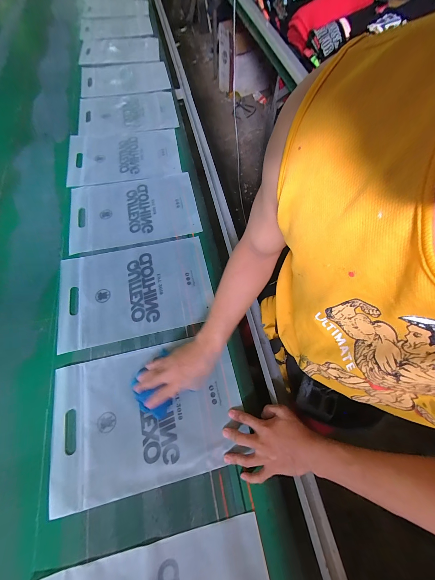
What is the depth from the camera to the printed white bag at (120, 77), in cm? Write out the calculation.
Edge pixels: (81, 83), (168, 76)
Physical size across the view: about 38.4 cm
Apparent size = sqrt((168 - 81)^2 + (83 - 76)^2) = 87 px
Focal length: about 230 px
Distance from the camera = focal length * physical size / apparent size = 230 * 38.4 / 87 = 101.5 cm
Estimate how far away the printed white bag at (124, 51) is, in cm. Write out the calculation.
Edge pixels: (79, 53), (159, 50)
Physical size across the view: about 36.3 cm
Apparent size = sqrt((159 - 79)^2 + (53 - 50)^2) = 80 px
Distance from the camera = focal length * physical size / apparent size = 230 * 36.3 / 80 = 104.4 cm
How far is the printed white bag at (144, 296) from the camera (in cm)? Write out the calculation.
Edge pixels: (58, 308), (208, 275)
Physical size across the view: about 38.8 cm
Apparent size = sqrt((208 - 58)^2 + (308 - 275)^2) = 154 px
Distance from the camera = focal length * physical size / apparent size = 230 * 38.8 / 154 = 57.9 cm
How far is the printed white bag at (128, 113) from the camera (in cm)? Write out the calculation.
Edge pixels: (78, 119), (175, 110)
Physical size across the view: about 38.4 cm
Apparent size = sqrt((175 - 78)^2 + (119 - 110)^2) = 97 px
Distance from the camera = focal length * physical size / apparent size = 230 * 38.4 / 97 = 91.1 cm
